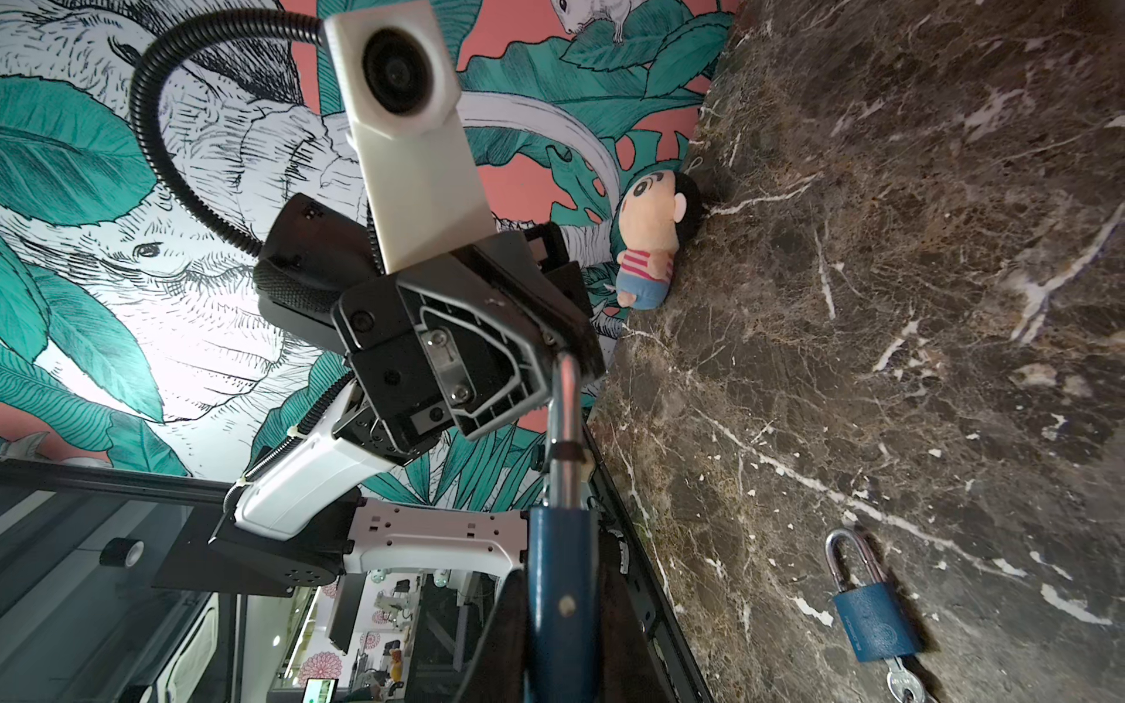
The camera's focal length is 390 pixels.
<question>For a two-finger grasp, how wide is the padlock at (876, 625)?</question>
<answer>roughly 36mm</answer>
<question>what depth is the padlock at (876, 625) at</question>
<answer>roughly 237mm</answer>
